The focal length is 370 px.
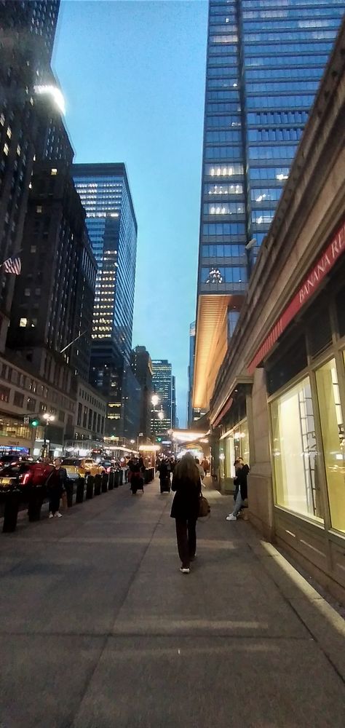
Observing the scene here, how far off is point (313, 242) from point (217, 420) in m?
13.3

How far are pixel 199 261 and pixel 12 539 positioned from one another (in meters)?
40.6

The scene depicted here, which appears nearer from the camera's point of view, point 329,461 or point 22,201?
point 329,461

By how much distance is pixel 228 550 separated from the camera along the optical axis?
22.7 feet

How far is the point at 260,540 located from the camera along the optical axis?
25.3 ft

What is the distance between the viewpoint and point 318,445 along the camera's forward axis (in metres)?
5.50

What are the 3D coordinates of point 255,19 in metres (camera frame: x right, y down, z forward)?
(14.02, -58.50, 62.53)

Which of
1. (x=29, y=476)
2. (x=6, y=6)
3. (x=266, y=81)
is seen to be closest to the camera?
(x=29, y=476)

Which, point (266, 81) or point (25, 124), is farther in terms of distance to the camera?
point (25, 124)

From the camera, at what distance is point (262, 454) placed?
895cm

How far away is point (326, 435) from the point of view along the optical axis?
5.45 metres

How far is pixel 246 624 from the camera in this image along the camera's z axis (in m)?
3.73

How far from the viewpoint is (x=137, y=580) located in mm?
5062

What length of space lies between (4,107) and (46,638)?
84.6m

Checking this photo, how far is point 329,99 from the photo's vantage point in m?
5.11

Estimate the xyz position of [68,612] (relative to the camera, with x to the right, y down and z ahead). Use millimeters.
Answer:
(-1130, 2689, 3984)

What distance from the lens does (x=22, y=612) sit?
13.1 ft

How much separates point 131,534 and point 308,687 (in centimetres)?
604

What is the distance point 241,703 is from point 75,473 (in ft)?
80.4

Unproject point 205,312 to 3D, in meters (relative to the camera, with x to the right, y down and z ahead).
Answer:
(3.67, -5.69, 40.88)

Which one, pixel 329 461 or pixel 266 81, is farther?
pixel 266 81

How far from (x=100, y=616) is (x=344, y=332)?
431 centimetres

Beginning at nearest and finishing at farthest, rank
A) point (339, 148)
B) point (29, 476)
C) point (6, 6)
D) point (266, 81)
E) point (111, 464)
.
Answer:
point (339, 148), point (29, 476), point (111, 464), point (266, 81), point (6, 6)
